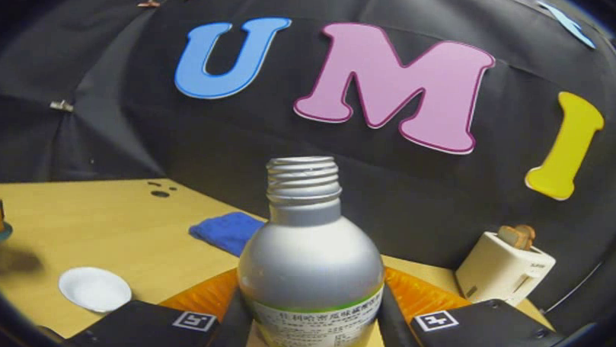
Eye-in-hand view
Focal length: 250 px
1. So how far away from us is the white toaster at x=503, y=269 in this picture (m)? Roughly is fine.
0.31 m
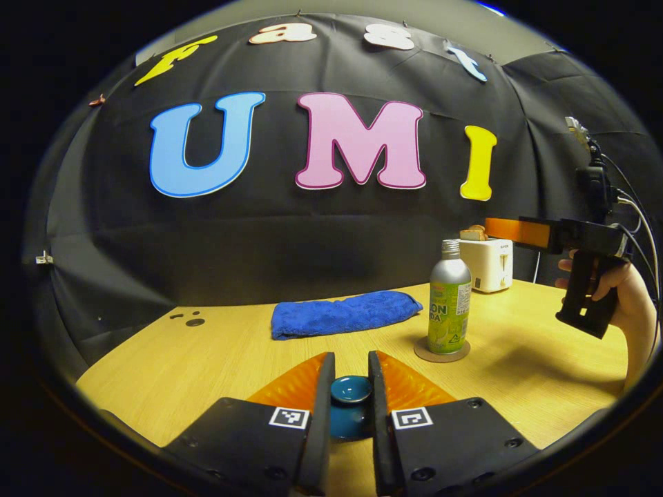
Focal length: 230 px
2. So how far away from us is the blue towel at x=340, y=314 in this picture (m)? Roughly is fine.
0.46 m
